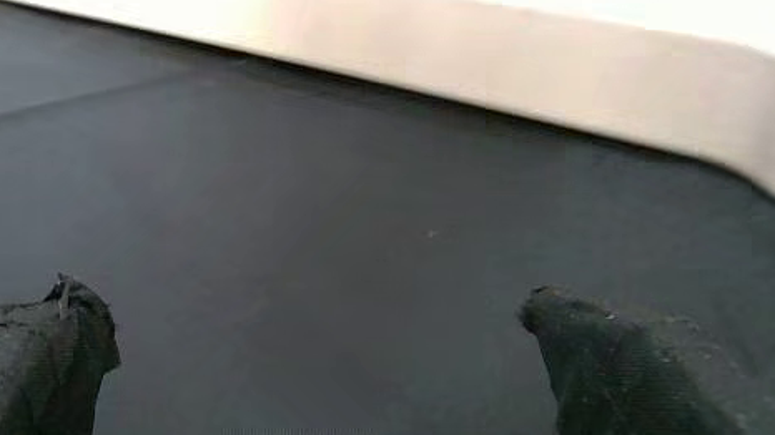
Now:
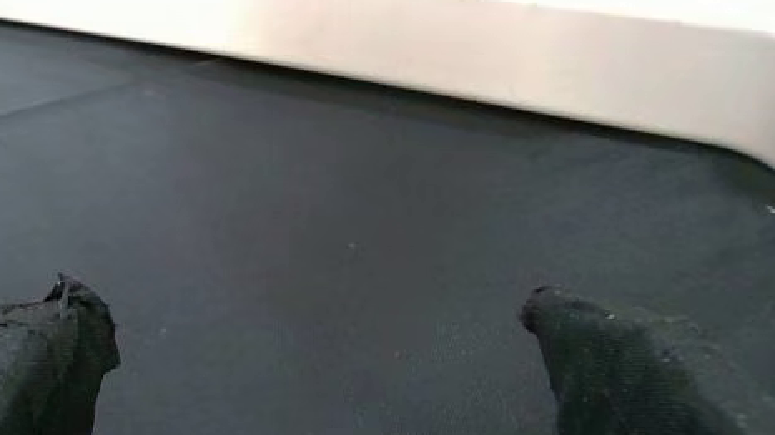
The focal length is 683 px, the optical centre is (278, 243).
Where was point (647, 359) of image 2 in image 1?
on the gripper
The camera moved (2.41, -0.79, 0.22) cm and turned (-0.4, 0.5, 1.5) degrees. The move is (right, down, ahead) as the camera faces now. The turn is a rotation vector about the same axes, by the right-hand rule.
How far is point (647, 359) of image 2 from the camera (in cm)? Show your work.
Same point in image 1: it moves with the camera, so can't triangulate
Estimated depth ~ 7.3 cm
